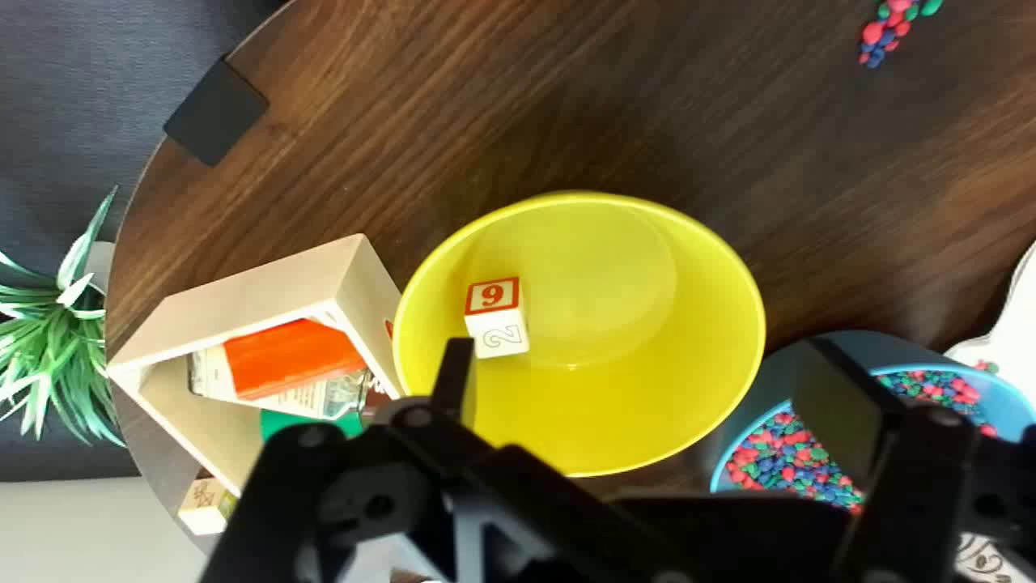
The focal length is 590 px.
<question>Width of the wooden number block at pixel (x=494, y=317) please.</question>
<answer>About 3.0 cm</answer>
